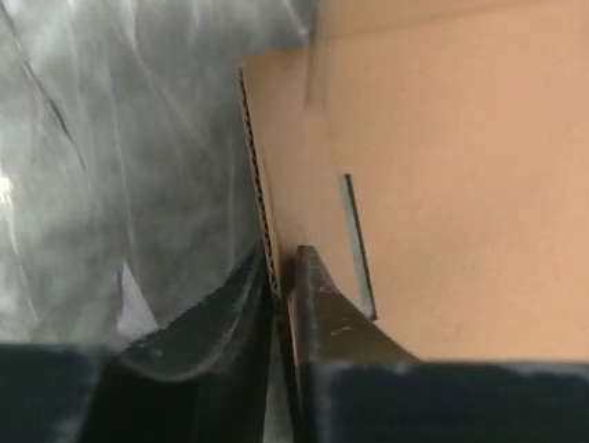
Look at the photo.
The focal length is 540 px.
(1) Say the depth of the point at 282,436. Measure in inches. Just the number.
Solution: 6.9
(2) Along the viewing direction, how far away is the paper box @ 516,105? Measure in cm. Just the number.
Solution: 19.3
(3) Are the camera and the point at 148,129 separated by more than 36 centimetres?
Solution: nope
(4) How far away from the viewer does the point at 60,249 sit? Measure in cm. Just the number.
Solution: 14.2
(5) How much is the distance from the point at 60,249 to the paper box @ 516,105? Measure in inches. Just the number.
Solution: 6.3
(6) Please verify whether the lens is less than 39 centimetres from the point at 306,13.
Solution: yep
